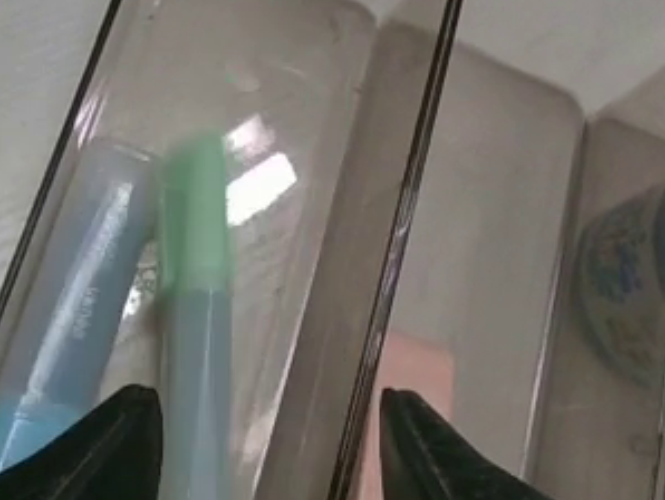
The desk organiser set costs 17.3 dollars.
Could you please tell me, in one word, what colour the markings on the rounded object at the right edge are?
Blue
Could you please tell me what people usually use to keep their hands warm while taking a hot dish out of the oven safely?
Oven mitts
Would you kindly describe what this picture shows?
Two dark gripper fingers reach over clear plastic trays holding two pen-like objects, a pink item and a rounded patterned object.
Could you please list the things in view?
Clear trays, two pen-like objects, a pink item, a rounded patterned object and two black gripper fingers.
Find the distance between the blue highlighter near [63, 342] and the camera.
about 0.218 m
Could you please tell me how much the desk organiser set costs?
17.3 dollars
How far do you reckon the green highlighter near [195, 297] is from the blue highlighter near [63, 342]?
about 0.036 m
